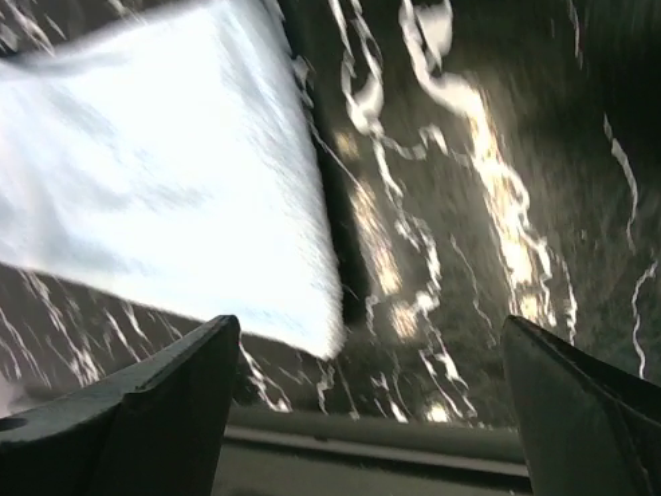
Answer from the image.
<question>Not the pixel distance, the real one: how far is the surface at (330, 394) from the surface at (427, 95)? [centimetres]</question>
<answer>20.5</answer>
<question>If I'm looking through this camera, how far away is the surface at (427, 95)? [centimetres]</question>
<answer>22.5</answer>
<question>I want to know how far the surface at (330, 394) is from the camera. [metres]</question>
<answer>0.344</answer>
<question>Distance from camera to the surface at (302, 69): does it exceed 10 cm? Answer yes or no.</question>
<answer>Yes</answer>
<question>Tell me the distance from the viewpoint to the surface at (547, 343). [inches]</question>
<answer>4.5</answer>
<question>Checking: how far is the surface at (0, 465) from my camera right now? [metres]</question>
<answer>0.058</answer>
